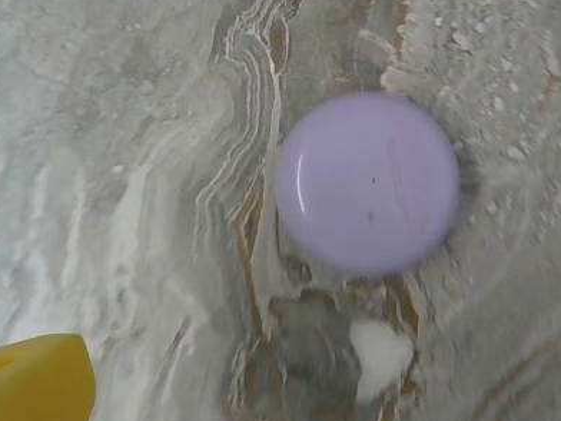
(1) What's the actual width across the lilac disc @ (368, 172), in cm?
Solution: 4.8cm
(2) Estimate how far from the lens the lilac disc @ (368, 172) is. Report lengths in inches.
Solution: 5.6in
